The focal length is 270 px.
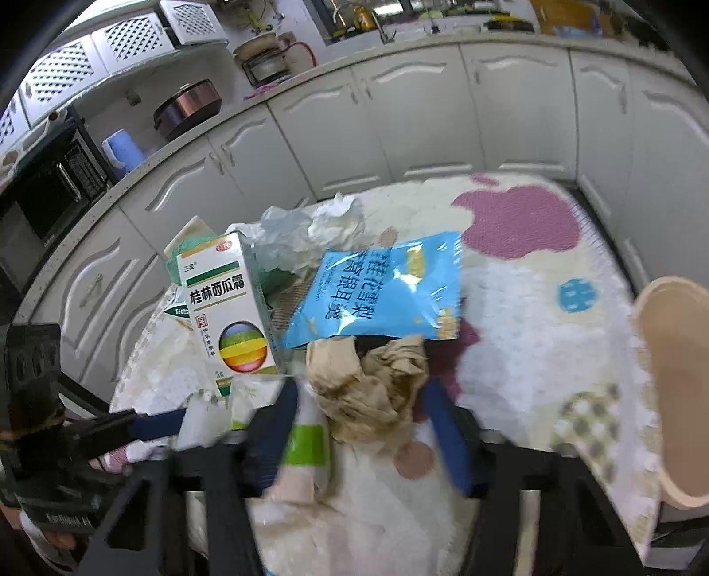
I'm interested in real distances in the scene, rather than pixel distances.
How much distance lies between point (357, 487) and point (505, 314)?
136mm

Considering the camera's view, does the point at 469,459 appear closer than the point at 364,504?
Yes

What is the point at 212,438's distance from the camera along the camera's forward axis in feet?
0.435

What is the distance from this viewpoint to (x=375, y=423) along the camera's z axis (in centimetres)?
11.9

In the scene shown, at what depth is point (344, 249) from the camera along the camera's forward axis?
0.732 ft

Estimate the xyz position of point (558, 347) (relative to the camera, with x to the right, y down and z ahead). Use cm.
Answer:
(11.9, 1.9, 12.9)

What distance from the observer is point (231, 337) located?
16.2 cm

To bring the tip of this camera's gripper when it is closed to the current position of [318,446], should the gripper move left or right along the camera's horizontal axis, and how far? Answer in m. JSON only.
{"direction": "left", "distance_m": 0.021}

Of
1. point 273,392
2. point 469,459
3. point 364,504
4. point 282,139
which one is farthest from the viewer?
point 282,139

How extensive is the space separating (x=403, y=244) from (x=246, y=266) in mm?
102

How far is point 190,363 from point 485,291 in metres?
0.280

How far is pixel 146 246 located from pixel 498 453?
2.956 ft

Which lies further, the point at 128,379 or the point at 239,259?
the point at 128,379

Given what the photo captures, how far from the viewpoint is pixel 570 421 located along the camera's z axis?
0.336 ft

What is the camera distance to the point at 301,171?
1302 millimetres

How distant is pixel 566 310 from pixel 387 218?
7.55 inches

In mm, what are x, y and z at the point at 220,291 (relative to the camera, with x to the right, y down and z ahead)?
(-87, -15, 160)

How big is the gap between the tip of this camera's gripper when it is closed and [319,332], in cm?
4.3

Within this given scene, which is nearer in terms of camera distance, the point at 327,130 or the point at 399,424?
the point at 399,424

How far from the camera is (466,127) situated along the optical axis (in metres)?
0.894

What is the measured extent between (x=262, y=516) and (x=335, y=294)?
147 mm

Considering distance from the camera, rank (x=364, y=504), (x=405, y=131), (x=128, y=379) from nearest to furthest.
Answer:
(x=364, y=504) → (x=128, y=379) → (x=405, y=131)

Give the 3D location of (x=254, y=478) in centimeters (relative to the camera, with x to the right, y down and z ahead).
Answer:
(-2.9, 4.7, 6.5)

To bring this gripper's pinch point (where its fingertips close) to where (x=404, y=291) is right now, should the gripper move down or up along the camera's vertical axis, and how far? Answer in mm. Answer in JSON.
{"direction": "up", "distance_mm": 50}

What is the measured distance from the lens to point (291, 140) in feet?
3.779

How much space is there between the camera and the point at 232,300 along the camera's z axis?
0.528 ft

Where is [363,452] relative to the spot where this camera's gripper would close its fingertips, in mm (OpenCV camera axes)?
(3, 40, 9)
